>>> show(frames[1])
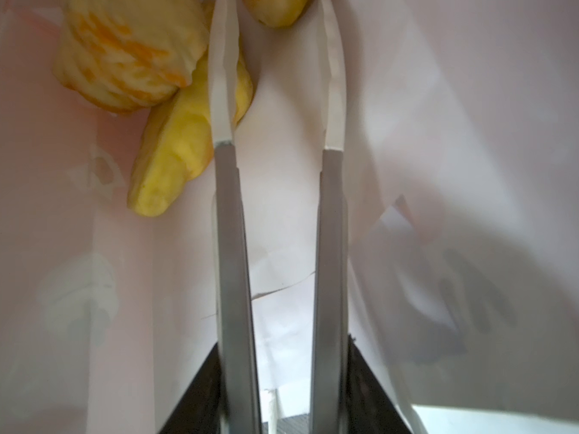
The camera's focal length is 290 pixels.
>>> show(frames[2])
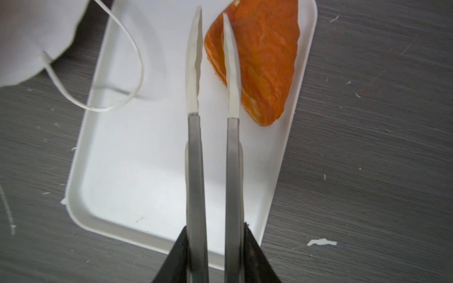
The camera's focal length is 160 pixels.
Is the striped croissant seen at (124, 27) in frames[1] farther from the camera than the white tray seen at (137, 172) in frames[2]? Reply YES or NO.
NO
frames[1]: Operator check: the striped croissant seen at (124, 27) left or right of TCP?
left
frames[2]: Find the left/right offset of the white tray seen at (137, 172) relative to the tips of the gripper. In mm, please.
left: 90
